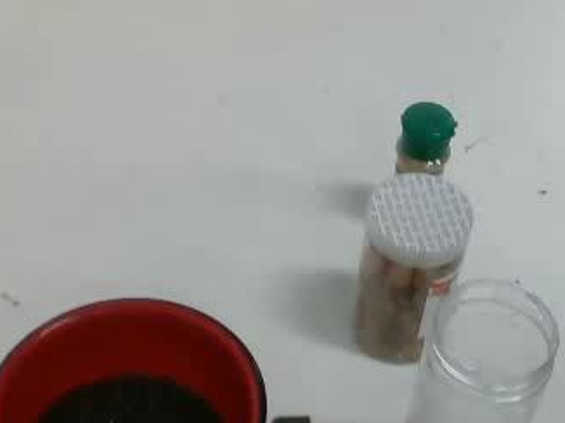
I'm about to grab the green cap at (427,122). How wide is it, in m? 0.034
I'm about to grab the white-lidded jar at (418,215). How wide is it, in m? 0.057
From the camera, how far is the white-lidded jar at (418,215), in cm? 62.4
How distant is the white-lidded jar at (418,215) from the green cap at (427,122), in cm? 10.2
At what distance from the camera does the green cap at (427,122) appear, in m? 0.698
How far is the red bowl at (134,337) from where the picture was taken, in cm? 64.9
